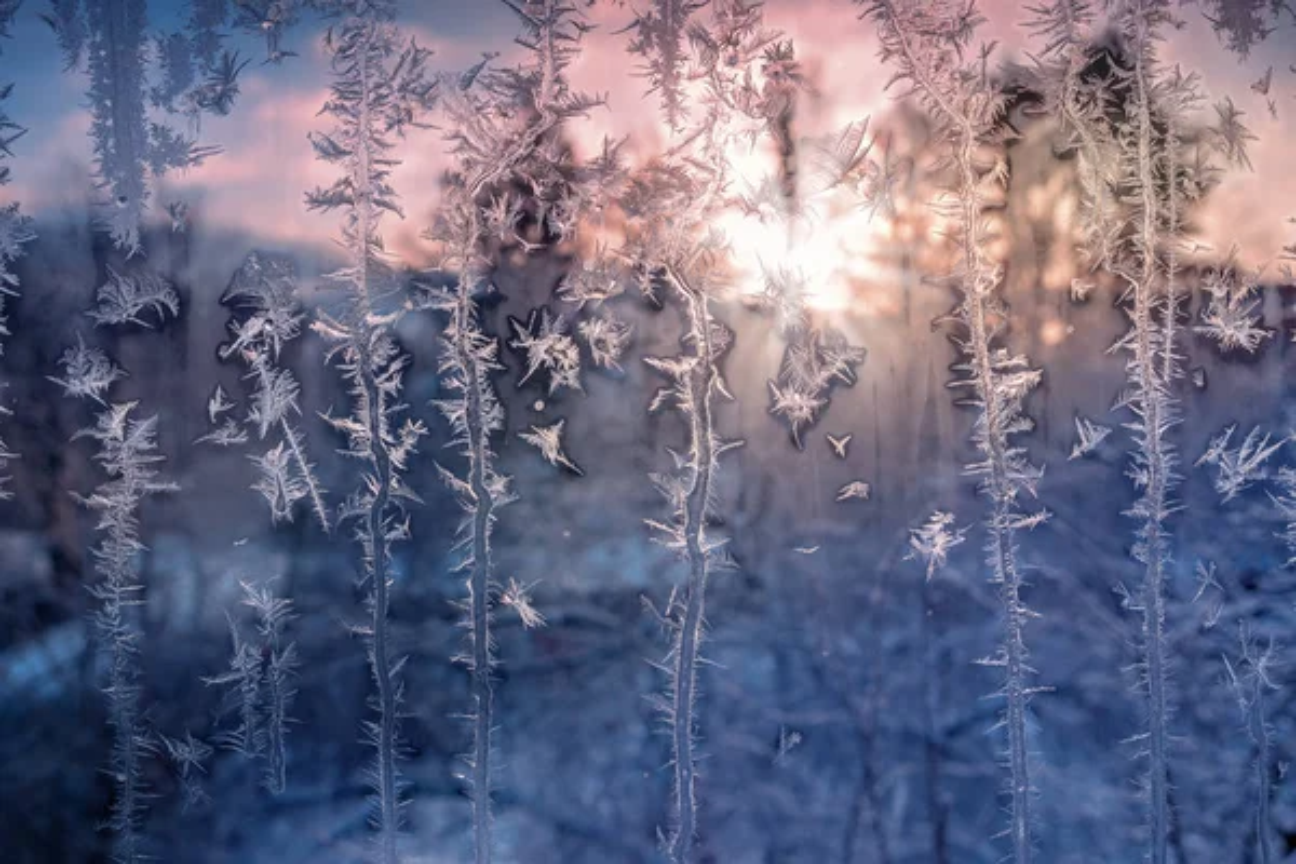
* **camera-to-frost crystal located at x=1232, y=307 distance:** 7.4 inches
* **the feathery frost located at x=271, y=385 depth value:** 7.4 inches
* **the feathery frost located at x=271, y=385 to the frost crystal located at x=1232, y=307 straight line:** 5.7 inches
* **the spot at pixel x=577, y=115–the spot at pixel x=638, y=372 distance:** 1.6 inches
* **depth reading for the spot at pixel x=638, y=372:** 7.5 inches
